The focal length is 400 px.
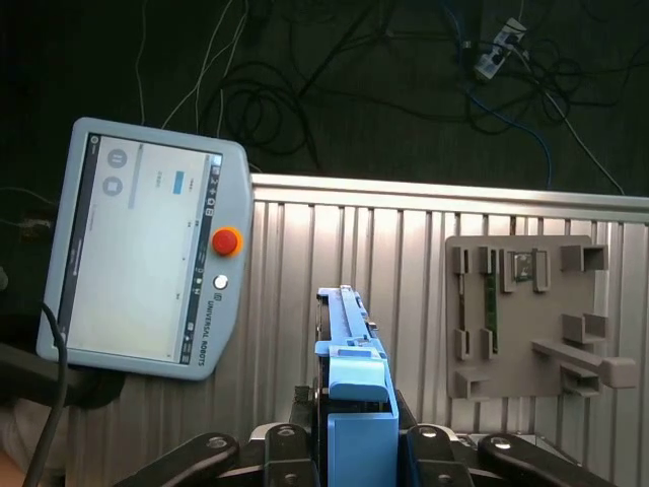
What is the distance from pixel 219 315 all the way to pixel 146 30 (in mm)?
1265

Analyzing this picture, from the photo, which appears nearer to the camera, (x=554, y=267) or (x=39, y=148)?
(x=554, y=267)

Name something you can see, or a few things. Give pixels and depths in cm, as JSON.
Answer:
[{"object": "grey fixture plate", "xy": [527, 316], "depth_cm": 53.9}, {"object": "teach pendant", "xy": [143, 255], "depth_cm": 48.6}]

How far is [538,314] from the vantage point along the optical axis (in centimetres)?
54.1

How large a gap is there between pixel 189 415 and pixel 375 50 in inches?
50.92

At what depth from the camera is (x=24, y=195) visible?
130.6cm

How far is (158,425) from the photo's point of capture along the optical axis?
513 mm

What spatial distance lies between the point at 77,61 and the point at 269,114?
0.659 m

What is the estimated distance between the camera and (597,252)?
1.697ft

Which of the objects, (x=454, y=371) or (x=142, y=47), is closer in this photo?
(x=454, y=371)

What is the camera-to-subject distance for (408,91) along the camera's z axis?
4.547 feet

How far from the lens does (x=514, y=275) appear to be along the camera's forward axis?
0.529m

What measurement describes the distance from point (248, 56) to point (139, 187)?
3.416 ft

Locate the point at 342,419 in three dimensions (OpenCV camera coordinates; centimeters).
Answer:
(0.5, 4.7, 11.1)

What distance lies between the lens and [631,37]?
1435 mm

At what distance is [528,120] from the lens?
4.644ft

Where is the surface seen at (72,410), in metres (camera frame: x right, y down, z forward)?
(-0.321, 0.206, 0.506)

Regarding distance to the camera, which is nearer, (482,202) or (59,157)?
(482,202)
